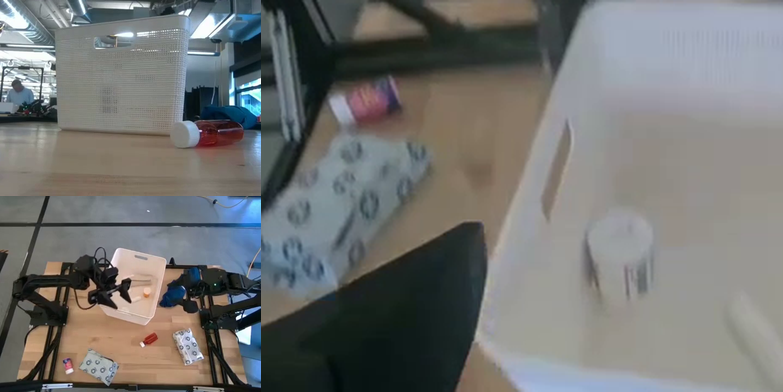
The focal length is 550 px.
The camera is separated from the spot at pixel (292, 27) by 0.735 m.
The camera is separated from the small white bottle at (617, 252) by 0.414 m.
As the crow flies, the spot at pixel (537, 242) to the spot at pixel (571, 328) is 0.134 m.
